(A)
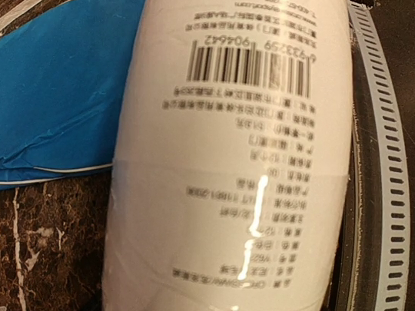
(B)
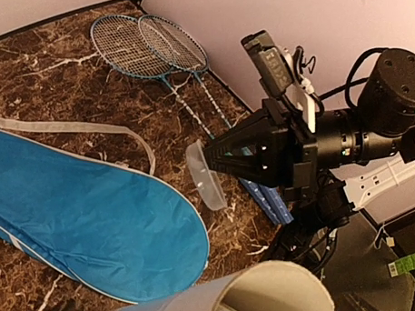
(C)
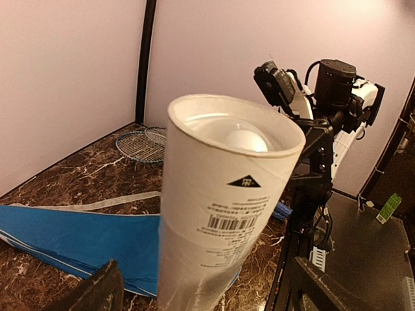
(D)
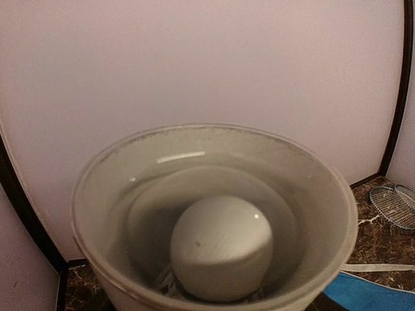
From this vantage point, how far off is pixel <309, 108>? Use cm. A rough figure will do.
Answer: 49
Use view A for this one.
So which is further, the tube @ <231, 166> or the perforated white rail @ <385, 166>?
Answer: perforated white rail
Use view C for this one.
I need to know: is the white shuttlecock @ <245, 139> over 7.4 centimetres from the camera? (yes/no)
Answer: Yes
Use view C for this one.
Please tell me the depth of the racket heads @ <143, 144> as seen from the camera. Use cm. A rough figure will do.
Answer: 81
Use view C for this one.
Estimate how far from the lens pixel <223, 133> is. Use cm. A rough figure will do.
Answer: 11
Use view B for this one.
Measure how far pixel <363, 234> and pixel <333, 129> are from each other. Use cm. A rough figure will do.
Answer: 64
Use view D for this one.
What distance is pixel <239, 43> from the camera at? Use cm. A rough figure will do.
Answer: 38
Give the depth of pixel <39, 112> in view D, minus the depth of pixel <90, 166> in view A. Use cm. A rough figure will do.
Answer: 14
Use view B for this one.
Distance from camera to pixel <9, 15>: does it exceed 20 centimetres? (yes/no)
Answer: Yes
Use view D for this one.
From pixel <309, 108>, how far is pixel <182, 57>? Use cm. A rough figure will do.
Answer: 33
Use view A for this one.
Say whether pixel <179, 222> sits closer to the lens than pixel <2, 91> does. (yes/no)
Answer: Yes
